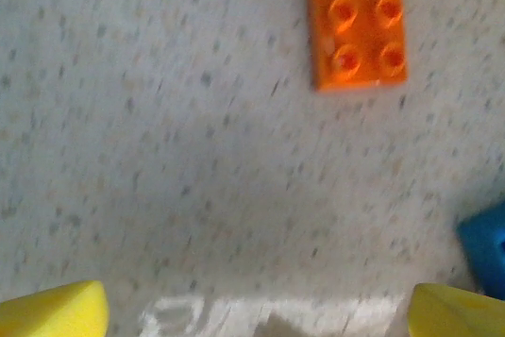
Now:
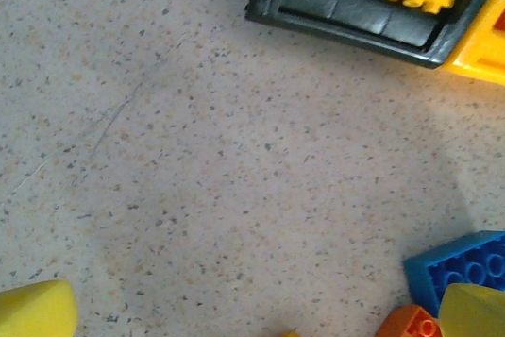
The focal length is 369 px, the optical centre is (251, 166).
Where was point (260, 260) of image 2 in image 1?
[221, 258]
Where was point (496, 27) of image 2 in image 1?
out of view
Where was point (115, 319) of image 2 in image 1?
out of view
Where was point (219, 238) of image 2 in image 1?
[152, 236]
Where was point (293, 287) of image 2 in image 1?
[279, 289]
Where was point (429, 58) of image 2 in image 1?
out of view
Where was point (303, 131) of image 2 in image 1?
[264, 42]
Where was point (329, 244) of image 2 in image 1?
[331, 218]
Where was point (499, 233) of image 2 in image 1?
out of view
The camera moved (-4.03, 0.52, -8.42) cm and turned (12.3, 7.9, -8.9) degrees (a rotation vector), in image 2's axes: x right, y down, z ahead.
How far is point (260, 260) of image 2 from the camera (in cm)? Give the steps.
Same point in image 1: (221, 258)
Lens distortion: small
Corrected for the turn = (221, 258) rotated by (-12.3, -7.9, 8.9) degrees = (142, 341)
Shift in x = 142 - 260 = -118 px
Pixels from centre = 142 - 251 = -109 px
Depth = (focal length * move right - pixels from centre * move ahead) / shift = (369 * (-4.03) - (-109) * (-8.42)) / (-118) = (-1487.07 - 917.78) / (-118) = -2404.85 / (-118) = 20.4 cm
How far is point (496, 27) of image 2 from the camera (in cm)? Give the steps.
Same point in image 1: out of view, so can't triangulate
Depth: about 23.1 cm
